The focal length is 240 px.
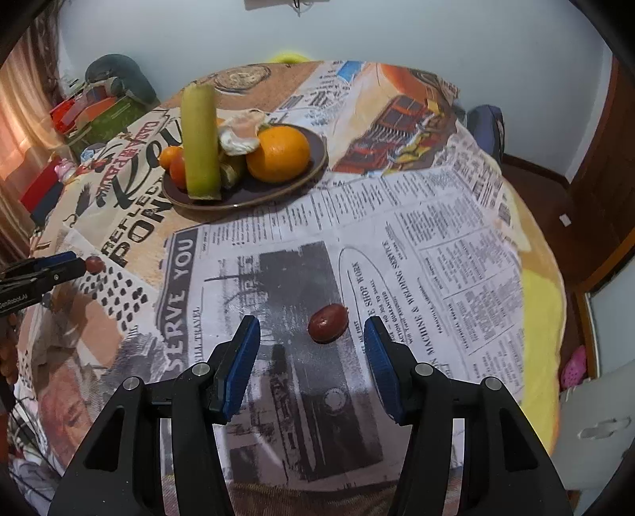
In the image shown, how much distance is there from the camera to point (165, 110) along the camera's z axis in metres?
0.40

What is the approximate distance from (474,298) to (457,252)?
4.3 centimetres

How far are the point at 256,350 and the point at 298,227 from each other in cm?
12.4

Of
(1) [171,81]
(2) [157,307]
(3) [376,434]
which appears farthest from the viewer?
(1) [171,81]

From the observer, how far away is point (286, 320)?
0.534 feet

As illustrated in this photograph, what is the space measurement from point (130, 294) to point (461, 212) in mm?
316

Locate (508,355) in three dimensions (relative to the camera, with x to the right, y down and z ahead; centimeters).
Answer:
(14.3, 6.7, 12.5)

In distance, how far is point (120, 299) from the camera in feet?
0.57

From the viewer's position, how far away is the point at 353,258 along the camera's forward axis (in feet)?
0.61

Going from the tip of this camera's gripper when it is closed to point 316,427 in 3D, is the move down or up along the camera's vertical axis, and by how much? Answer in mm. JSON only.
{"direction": "down", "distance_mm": 61}

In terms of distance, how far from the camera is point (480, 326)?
14.3 centimetres

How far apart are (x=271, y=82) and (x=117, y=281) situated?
18.64 inches

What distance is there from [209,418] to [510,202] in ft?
1.06

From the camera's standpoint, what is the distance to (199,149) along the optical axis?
0.590ft

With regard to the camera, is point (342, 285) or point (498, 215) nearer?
point (342, 285)

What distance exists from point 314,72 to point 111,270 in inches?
21.21

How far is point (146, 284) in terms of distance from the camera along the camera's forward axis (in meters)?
0.18

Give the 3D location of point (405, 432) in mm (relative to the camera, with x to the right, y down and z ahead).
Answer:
(57, 102, 114)

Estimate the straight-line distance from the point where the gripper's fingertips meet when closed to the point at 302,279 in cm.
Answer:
5.7

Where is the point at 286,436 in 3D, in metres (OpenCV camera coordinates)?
(-0.014, 0.103, 0.119)

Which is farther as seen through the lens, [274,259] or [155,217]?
[155,217]

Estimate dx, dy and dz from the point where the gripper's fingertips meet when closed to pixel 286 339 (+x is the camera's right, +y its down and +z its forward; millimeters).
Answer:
(-17, 14, 26)

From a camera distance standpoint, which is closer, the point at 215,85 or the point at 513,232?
the point at 513,232

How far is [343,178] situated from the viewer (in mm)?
234

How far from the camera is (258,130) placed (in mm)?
225

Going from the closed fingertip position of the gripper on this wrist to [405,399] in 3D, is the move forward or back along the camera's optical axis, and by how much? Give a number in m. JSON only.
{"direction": "back", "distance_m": 0.064}

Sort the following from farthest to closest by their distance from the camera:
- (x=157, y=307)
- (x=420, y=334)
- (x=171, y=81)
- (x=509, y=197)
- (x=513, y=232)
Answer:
1. (x=171, y=81)
2. (x=509, y=197)
3. (x=513, y=232)
4. (x=157, y=307)
5. (x=420, y=334)
